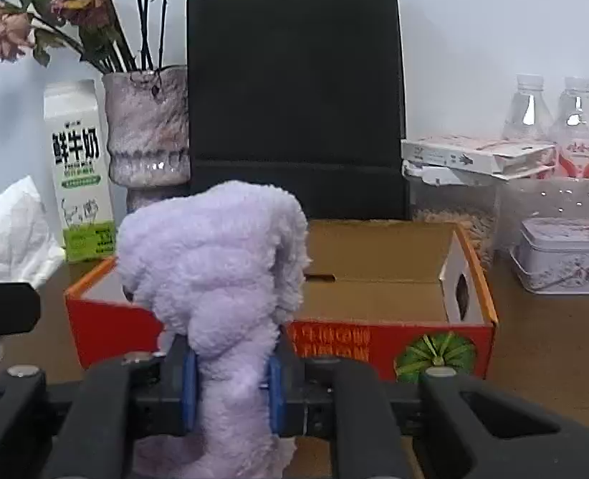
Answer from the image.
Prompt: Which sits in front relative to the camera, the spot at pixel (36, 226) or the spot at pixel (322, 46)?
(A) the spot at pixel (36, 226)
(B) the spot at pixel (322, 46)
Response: A

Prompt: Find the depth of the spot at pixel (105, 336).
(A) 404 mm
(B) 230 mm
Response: A

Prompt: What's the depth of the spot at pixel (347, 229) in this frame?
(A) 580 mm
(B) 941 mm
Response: A

